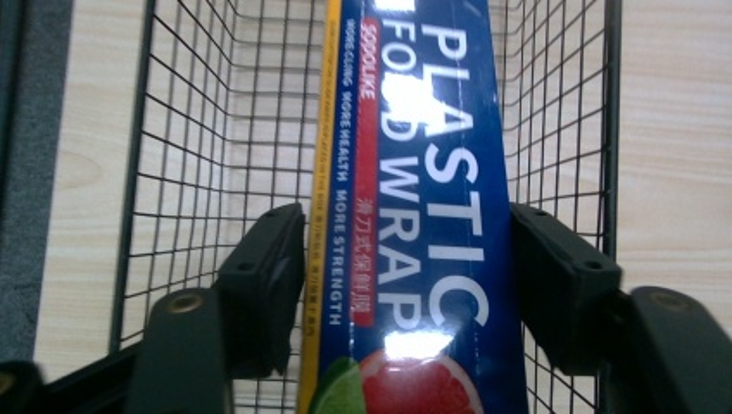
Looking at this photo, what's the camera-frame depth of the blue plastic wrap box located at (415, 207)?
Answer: 7.9 cm
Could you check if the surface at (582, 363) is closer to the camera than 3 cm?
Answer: No
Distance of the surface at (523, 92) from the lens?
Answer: 19.6 cm
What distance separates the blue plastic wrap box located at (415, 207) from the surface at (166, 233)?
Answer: 15.6 cm
